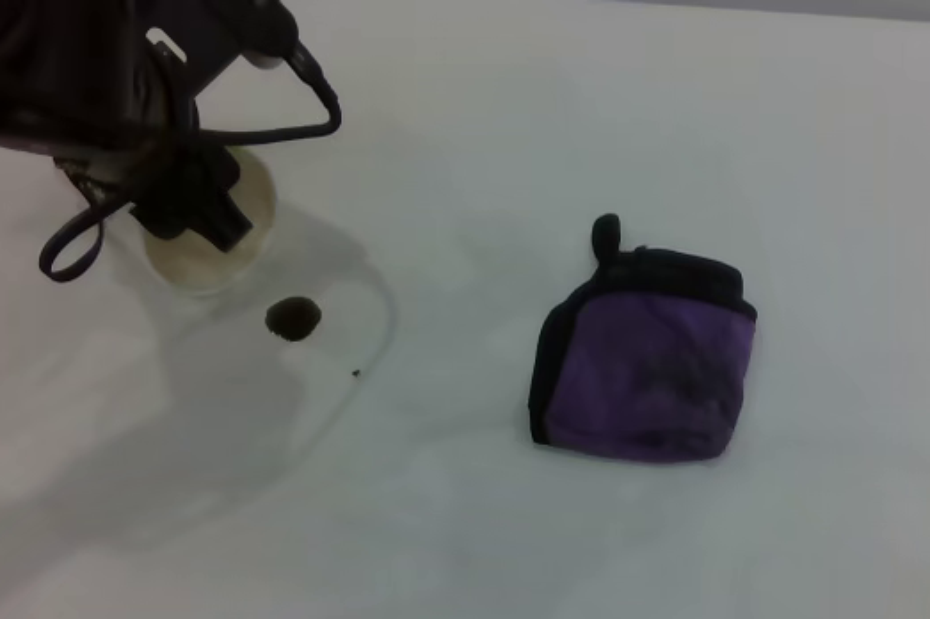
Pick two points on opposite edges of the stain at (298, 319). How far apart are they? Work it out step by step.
Actual size ≈ 3.1 cm
Endpoints: (265, 319), (320, 319)
Size in the image = 320 - 265 = 55 px
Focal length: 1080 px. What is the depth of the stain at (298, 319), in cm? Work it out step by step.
Distance = focal length · actual size / size in the image = 1080 · 3.1 / 55 = 60.9 cm
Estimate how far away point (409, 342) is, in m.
0.599
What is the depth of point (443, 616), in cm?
50.8
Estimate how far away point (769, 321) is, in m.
0.593
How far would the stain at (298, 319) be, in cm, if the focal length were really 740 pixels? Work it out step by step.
Distance = focal length · actual size / size in the image = 740 · 3.1 / 55 = 41.7 cm
